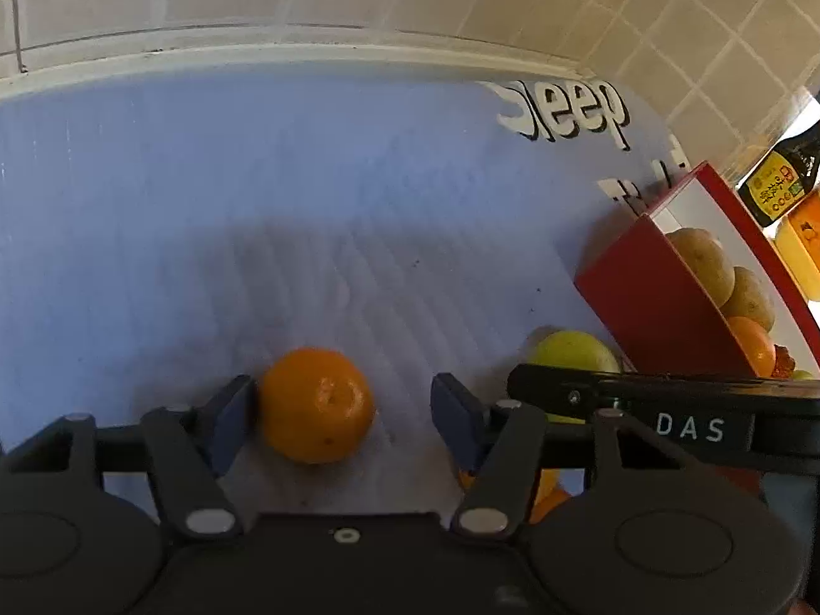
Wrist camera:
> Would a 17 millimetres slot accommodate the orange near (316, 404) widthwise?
No.
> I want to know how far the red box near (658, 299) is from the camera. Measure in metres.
0.212 metres or so.
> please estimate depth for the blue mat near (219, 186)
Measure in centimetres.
20.0 centimetres from the camera.
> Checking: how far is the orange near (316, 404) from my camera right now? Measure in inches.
Estimated at 5.5 inches.
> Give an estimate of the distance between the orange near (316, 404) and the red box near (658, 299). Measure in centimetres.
Around 19.5 centimetres, point to point.
